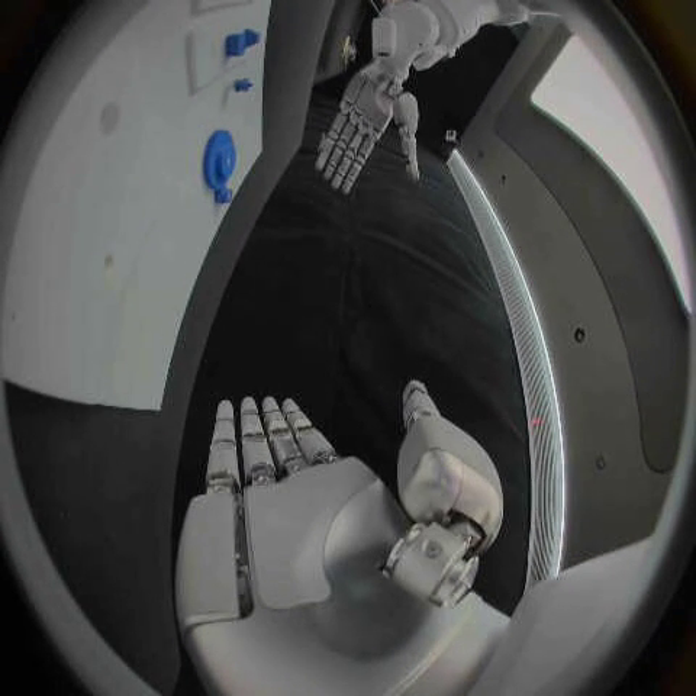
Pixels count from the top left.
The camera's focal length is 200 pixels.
the spot at column 482, row 406 distance from viewpoint: 78.4 cm
camera-to-spot at column 370, row 295 distance: 75.4 cm
direct distance the spot at column 499, row 335–the spot at column 186, row 231: 149.2 cm
the spot at column 196, row 238 depth: 18.2 cm
real distance the spot at column 482, row 406 to the spot at column 496, row 276: 111.7 cm
closer to camera (the spot at column 496, row 276 vs the spot at column 434, row 244): the spot at column 434, row 244
closest to lens, the spot at column 186, row 231 or the spot at column 499, row 335: the spot at column 186, row 231
distance between the spot at column 196, row 238 and the spot at column 370, row 295: 64.2 cm
